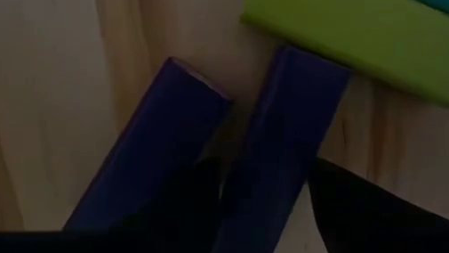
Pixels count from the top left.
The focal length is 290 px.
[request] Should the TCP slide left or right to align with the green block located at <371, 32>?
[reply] Right.
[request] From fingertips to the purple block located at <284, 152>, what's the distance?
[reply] 2.4 cm.
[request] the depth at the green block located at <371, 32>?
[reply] 7.7 cm.
